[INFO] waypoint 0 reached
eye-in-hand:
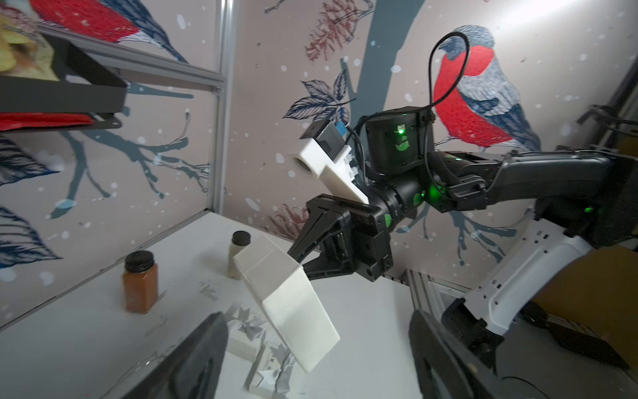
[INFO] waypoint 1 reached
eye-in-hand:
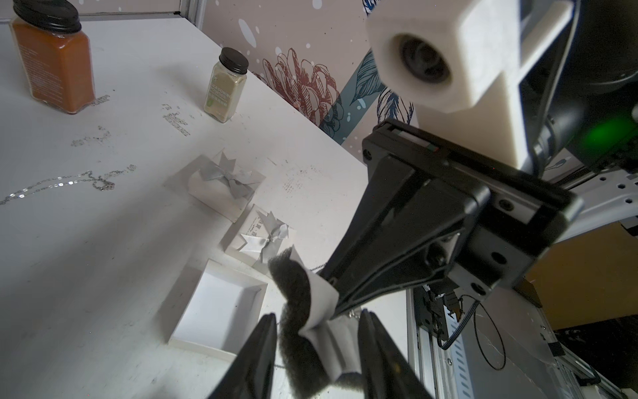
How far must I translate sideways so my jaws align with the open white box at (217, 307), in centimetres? 11 cm left.
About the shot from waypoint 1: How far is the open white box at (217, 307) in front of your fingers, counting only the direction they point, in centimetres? 10 cm.
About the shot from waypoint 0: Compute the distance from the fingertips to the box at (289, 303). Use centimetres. 5 cm.
